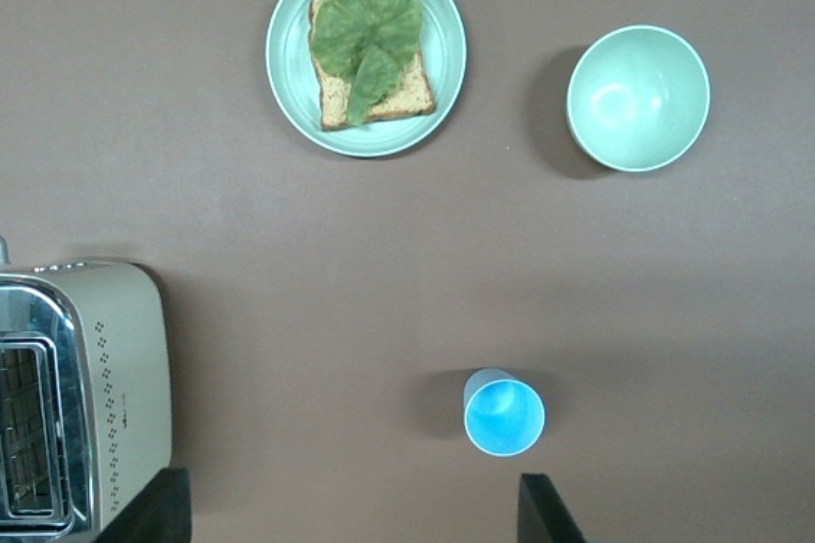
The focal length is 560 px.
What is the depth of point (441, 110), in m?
0.56
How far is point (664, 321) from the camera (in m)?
0.60
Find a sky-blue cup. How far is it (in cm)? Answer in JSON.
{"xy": [503, 409], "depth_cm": 59.2}
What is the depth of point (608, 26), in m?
0.57
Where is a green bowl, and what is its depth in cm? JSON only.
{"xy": [637, 107], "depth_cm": 56.5}
